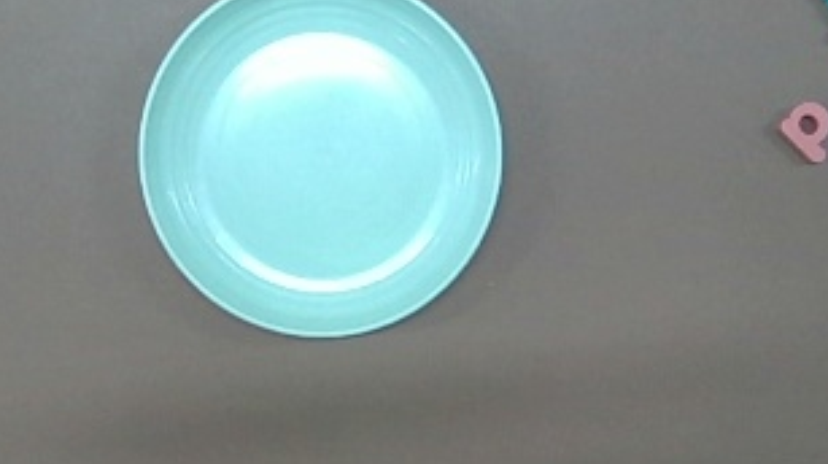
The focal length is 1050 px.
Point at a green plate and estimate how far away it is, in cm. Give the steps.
Pixel: (319, 141)
Edges: (141, 153), (500, 153)
Span in pixels = 500 - 141 = 359 px
Real span ~ 19.5 cm
Distance = focal length * real span / span in pixels = 1050 * 19.5 / 359 = 57.0 cm
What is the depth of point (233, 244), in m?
0.592
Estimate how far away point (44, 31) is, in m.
0.581
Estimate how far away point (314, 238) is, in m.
0.592
